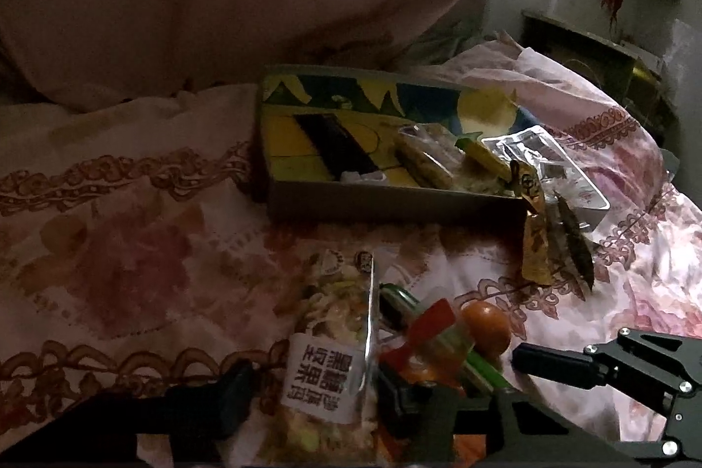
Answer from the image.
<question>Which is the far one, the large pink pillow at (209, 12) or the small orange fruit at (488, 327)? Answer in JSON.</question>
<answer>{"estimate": "large pink pillow"}</answer>
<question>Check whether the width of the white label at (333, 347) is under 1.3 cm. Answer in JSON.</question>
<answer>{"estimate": false}</answer>
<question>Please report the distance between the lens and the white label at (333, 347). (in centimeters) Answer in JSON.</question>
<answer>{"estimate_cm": 13.8}</answer>
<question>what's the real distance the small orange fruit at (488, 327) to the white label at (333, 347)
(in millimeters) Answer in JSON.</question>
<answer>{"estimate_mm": 95}</answer>
